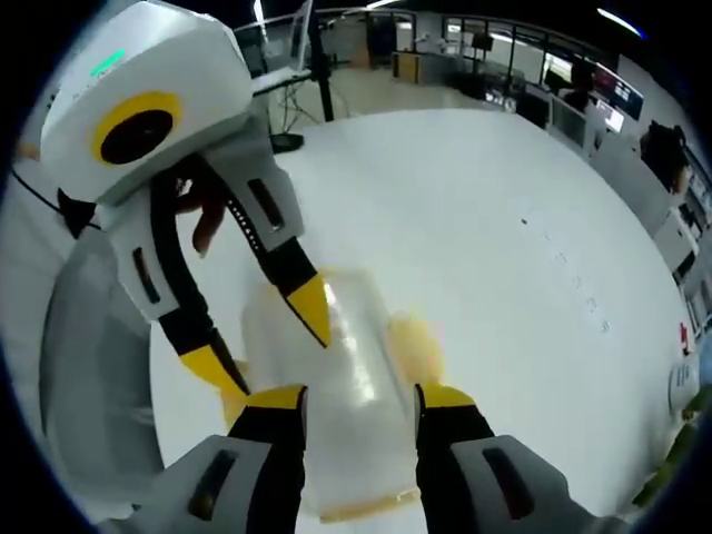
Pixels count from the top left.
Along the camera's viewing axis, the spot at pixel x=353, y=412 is 0.185m out.
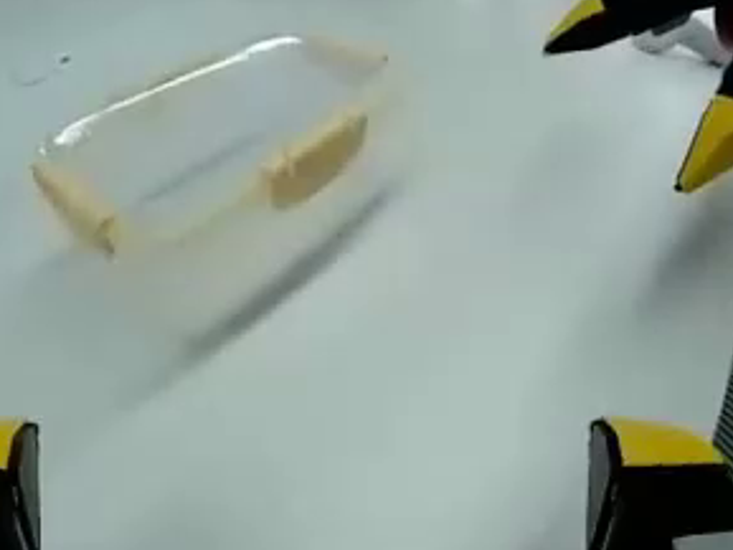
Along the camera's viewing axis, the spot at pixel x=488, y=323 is 0.244m out.
